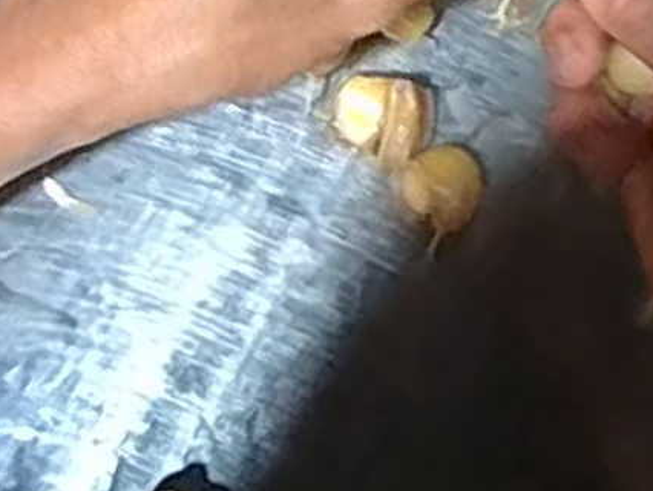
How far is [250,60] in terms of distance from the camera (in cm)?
31.7

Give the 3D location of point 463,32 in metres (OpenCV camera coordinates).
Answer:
(0.049, -0.076, 0.432)

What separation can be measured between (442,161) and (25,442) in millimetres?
162

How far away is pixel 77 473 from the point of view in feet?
1.219

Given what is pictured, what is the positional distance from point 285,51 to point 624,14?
0.094m

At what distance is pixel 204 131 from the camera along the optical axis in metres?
0.411

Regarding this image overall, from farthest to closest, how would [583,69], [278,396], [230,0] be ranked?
[278,396], [583,69], [230,0]

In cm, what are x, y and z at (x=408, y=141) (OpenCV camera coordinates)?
(2.7, -3.4, 39.8)

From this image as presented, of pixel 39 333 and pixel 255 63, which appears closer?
pixel 255 63

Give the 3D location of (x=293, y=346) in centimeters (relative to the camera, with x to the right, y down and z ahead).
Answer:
(-1.1, 3.2, 38.9)

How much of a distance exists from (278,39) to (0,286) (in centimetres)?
13.7

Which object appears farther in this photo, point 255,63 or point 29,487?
point 29,487

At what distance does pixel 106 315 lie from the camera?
388 millimetres

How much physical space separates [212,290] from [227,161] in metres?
0.046

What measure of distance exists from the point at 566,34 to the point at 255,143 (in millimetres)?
114

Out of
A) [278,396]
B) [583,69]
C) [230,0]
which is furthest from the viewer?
[278,396]

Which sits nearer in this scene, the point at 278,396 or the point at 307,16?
the point at 307,16

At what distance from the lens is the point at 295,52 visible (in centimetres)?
32.0

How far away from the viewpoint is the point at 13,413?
0.376 meters

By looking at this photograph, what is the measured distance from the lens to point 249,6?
0.303m

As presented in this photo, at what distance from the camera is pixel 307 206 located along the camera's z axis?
0.402 m

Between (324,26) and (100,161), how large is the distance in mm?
122

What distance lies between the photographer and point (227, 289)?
0.393 metres
